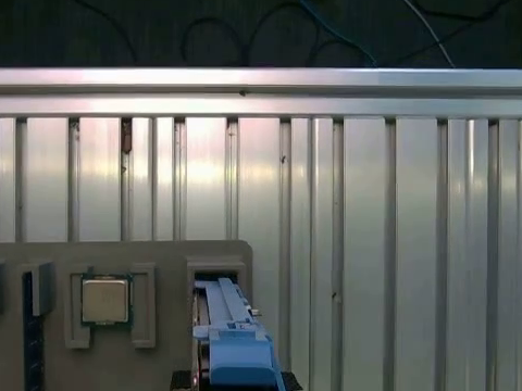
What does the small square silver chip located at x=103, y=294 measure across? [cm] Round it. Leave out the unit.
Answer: 3
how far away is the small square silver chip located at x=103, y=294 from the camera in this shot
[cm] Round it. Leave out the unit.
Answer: 30
